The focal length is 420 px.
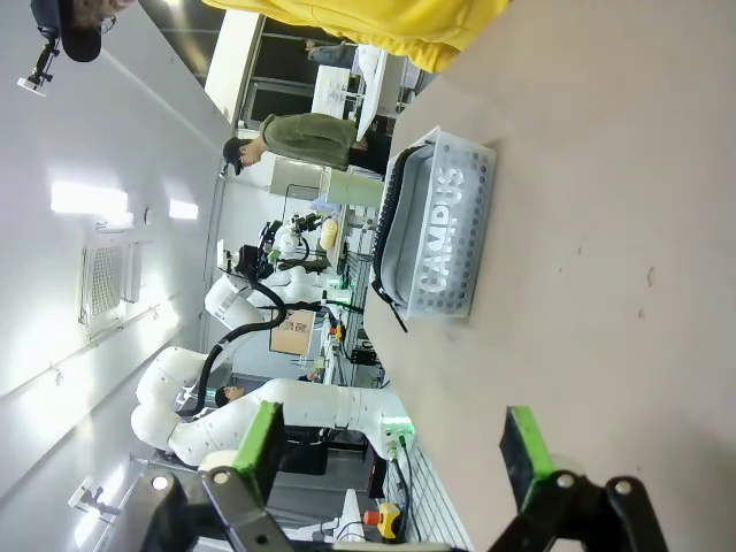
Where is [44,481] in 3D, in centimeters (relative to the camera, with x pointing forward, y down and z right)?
(241.8, 154.8, -255.6)

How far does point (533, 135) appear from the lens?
0.392 meters

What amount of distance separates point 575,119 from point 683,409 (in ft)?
0.803

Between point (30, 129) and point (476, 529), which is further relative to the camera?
point (30, 129)

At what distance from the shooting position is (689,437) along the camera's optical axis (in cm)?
16.6

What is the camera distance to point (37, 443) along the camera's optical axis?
7.866 ft

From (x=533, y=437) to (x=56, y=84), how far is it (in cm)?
384.2

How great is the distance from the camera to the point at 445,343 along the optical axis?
55.0 cm

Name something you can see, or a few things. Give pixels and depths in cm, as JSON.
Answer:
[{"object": "basket", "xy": [454, 230], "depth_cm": 44.8}]

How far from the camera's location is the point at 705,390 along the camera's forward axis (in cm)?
15.9

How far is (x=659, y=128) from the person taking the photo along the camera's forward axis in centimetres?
19.8

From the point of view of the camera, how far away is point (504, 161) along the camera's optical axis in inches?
18.47

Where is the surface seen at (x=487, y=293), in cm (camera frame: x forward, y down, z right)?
(48.1, 0.6, 14.8)

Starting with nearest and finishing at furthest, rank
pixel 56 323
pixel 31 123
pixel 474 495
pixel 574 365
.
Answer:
pixel 574 365 → pixel 474 495 → pixel 31 123 → pixel 56 323

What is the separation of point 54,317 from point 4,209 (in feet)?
3.405

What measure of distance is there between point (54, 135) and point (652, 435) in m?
3.816

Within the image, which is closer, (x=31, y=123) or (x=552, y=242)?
(x=552, y=242)

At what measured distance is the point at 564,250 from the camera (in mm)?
328
